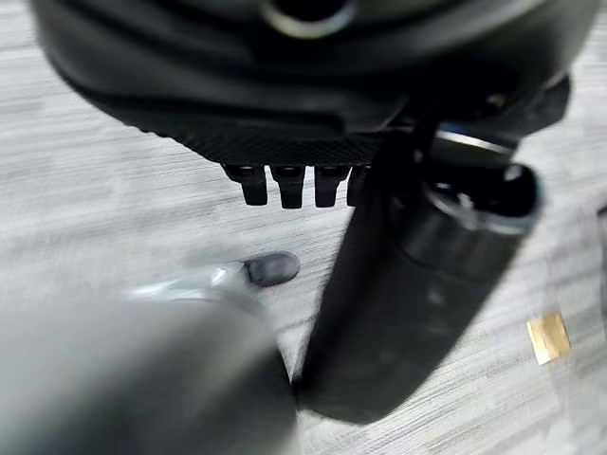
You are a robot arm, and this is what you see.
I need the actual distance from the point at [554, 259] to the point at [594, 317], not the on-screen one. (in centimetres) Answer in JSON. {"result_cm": 19.9}
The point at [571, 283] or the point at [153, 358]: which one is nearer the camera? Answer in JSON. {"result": "point at [153, 358]"}
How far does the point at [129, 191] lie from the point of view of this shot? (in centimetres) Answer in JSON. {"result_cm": 56.2}
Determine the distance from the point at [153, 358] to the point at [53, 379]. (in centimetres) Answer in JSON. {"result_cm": 2.7}
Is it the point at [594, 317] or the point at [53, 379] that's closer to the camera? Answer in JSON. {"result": "point at [53, 379]"}
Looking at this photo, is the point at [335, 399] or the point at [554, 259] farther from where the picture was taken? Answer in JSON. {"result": "point at [554, 259]"}
